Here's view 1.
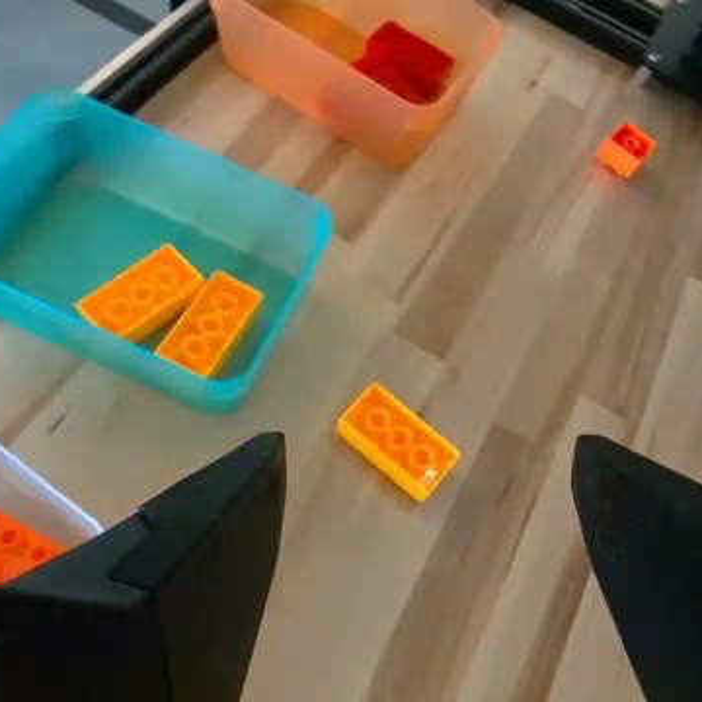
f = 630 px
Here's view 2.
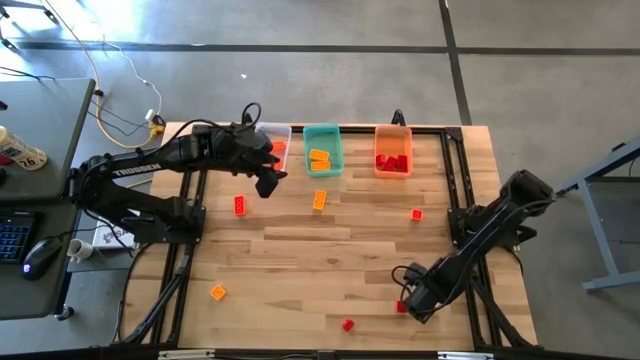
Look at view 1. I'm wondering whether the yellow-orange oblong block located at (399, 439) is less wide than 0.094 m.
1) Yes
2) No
1)

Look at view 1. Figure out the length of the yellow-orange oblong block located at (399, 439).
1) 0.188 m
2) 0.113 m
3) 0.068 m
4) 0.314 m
3)

